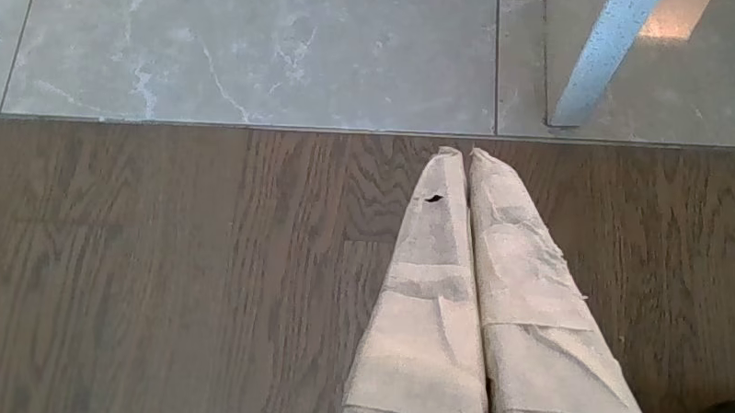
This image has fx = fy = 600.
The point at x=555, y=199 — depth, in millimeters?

~708 mm

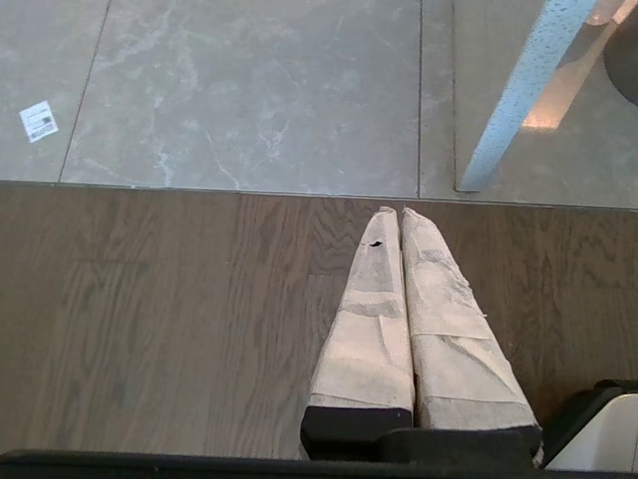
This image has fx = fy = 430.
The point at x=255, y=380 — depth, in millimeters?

~676 mm

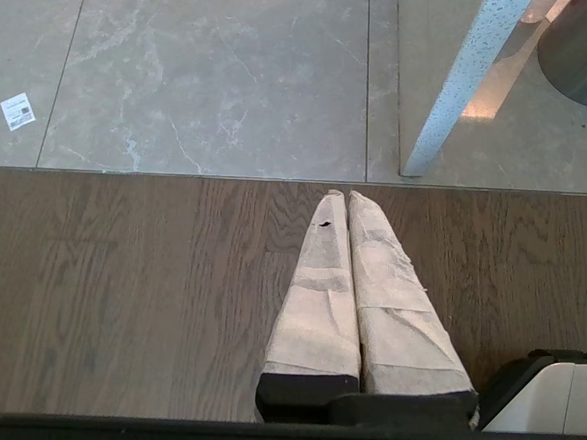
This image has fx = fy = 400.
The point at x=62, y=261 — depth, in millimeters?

~725 mm

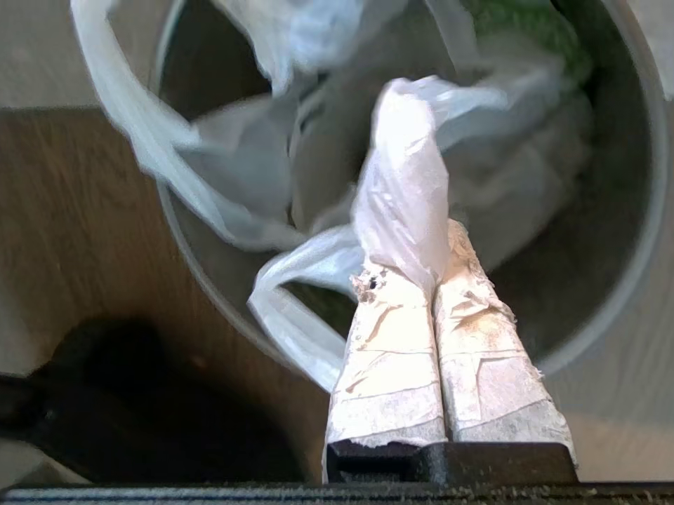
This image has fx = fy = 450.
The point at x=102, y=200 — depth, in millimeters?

~670 mm

